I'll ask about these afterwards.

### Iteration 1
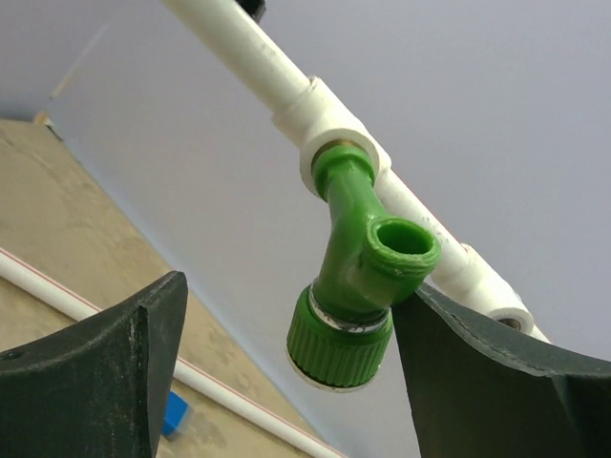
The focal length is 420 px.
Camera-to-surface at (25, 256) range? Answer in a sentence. The photo places the surface at (25, 256) at a depth of 0.492 m.
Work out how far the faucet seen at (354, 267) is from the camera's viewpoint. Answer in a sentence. The distance between the lens and the faucet seen at (354, 267) is 0.111 m.
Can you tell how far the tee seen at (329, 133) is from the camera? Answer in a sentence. Seen from the camera, the tee seen at (329, 133) lies at a depth of 0.186 m.
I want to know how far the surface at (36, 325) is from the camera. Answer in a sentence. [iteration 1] The z-distance from the camera to the surface at (36, 325) is 0.440 m.

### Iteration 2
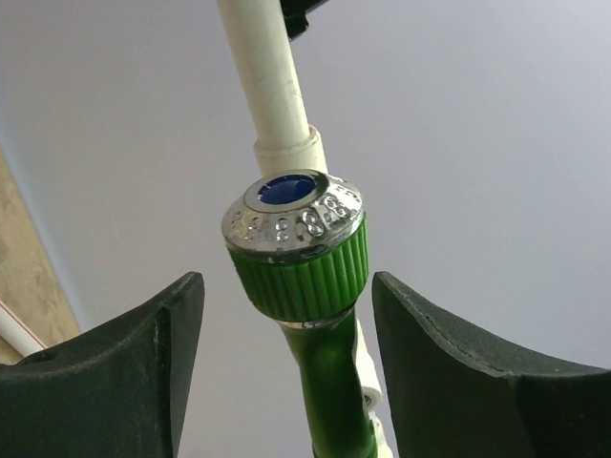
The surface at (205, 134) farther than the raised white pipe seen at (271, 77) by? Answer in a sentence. The surface at (205, 134) is farther from the camera than the raised white pipe seen at (271, 77) by 0.441 m.
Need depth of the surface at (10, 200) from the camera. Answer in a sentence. The surface at (10, 200) appears at a camera distance of 0.563 m.
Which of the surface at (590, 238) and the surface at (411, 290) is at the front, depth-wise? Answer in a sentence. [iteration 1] Comparing how far the surface at (590, 238) and the surface at (411, 290) are from the camera, the nearer is the surface at (411, 290).
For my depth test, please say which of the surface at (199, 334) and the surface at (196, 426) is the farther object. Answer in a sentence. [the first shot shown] Out of the surface at (199, 334) and the surface at (196, 426), the one further from the camera is the surface at (199, 334).
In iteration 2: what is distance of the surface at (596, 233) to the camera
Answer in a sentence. The surface at (596, 233) sits 0.676 m from the camera.
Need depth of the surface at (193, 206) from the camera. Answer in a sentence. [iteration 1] The distance from the camera to the surface at (193, 206) is 0.711 m.
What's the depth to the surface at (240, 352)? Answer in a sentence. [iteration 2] The range from the camera to the surface at (240, 352) is 0.692 m.
